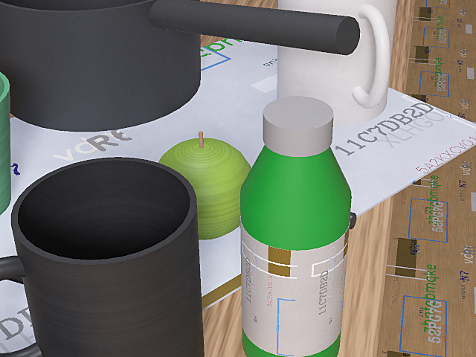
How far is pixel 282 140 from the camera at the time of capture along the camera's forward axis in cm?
33.1

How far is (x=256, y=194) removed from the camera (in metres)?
0.347

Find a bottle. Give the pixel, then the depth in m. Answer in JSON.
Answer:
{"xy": [294, 235], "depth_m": 0.343}

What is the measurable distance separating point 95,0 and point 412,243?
56.00 inches

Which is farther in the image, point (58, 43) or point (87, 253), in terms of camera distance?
point (58, 43)

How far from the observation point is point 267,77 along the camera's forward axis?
2.183 feet

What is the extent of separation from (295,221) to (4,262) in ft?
0.411

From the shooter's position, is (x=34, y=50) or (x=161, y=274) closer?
(x=161, y=274)

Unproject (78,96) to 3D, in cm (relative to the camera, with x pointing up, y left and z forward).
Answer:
(6.0, 11.6, 57.6)

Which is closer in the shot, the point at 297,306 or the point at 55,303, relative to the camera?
the point at 55,303

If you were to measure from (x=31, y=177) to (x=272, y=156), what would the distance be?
10.06 inches

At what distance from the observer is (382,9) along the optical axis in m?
0.556

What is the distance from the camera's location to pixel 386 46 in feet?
1.733

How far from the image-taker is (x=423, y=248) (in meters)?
1.959

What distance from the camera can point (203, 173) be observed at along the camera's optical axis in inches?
17.64

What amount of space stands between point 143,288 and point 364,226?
0.202 meters

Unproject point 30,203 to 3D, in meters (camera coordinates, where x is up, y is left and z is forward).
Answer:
(-0.011, 0.095, 0.365)

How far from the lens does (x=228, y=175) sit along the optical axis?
452 millimetres
